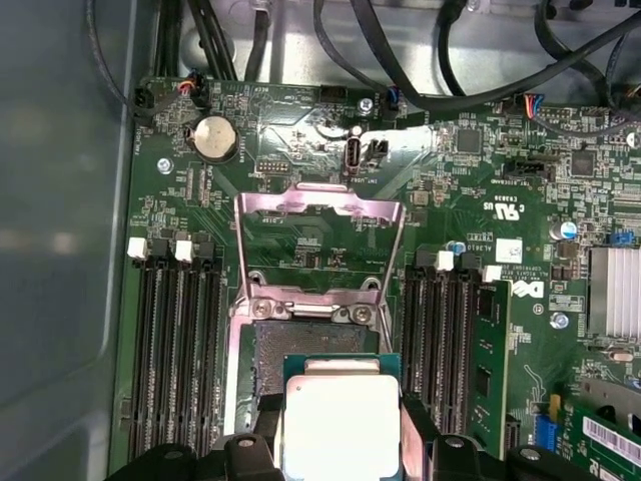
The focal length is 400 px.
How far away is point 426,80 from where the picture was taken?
209mm

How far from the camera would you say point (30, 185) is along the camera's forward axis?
126 millimetres

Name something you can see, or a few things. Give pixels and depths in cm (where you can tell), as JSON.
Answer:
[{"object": "open socket", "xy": [301, 351]}, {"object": "cpu", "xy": [341, 426], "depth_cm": 14.6}]

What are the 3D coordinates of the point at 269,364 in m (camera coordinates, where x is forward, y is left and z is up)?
(0.185, 0.023, -0.056)

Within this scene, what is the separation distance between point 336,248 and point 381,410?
0.08 metres

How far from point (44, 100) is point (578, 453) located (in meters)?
0.24

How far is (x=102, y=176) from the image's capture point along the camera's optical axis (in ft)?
0.56

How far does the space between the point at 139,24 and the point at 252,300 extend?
0.474ft

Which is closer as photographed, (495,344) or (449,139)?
(495,344)

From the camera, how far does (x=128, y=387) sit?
185 millimetres

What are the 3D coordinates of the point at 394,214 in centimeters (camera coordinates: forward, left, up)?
(19.2, -3.6, 1.4)

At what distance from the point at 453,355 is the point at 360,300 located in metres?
0.05

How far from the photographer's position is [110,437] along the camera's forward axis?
0.605ft

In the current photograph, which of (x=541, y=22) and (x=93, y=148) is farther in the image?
(x=541, y=22)

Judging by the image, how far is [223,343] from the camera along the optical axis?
0.612 ft

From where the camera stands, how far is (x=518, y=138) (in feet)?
0.64

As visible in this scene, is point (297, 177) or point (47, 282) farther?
point (297, 177)

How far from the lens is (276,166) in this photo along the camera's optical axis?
19.2 centimetres
